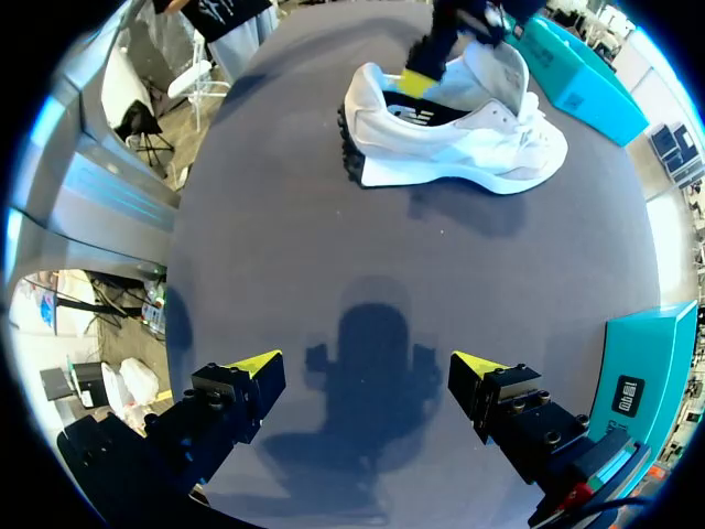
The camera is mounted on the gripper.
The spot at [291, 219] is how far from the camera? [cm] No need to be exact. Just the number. 24
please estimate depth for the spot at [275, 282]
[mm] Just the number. 229
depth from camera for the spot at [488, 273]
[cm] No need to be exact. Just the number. 22
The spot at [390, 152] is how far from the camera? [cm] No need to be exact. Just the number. 19
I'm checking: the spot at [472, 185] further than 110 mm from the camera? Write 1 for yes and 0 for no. 1
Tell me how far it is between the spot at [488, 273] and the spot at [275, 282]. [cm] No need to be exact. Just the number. 22
